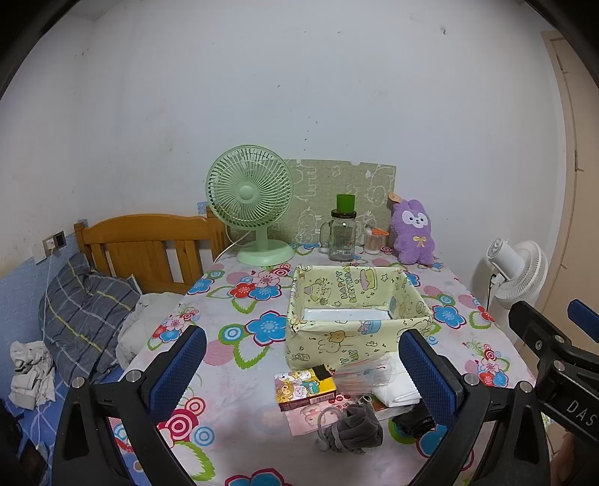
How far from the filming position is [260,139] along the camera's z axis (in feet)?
2.13

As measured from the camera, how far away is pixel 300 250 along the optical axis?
73.3cm

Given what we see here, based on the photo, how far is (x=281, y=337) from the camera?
14.76 inches

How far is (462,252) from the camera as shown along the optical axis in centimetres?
76.0

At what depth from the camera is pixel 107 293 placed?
0.68 metres

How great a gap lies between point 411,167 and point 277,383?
0.73m

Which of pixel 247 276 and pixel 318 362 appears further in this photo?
pixel 247 276

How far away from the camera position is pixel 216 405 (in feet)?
0.80

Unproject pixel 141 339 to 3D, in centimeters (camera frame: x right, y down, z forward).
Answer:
(-42.8, 21.0, 48.2)

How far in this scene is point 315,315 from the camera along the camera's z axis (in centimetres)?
41.0

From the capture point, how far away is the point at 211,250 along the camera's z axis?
77.2 cm

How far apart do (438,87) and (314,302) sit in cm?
81.9

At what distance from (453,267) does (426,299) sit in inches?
18.35

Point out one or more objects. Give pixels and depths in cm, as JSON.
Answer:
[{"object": "wooden headboard", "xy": [150, 247], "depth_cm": 79.2}, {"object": "pale yellow cartoon-print fabric box", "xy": [356, 322], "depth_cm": 26.2}, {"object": "purple plush bunny", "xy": [412, 232], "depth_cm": 62.4}, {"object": "green desk fan", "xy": [249, 209], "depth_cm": 52.4}, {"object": "colourful tissue pack", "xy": [305, 387], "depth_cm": 25.2}, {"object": "crumpled grey sock", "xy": [356, 430], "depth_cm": 17.9}]

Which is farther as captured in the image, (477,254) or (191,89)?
(477,254)

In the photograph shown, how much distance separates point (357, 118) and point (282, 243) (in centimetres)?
47.2

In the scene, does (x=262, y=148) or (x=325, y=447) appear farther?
(x=262, y=148)

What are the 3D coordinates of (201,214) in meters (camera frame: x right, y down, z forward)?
(-0.358, -0.167, 0.758)
